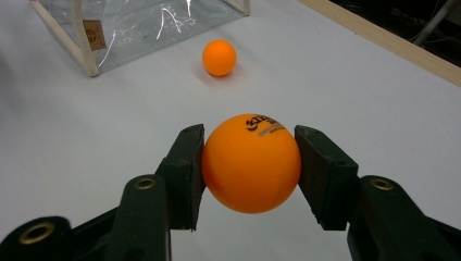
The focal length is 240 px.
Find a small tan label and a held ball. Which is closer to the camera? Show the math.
Small tan label: pixel (94, 35), depth ≈ 25.6 cm
Held ball: pixel (250, 162), depth ≈ 6.8 cm
Depths: 6.8 < 25.6
Closer to the camera: held ball
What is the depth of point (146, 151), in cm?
21.9
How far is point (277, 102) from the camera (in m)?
0.27
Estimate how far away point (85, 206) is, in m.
0.19
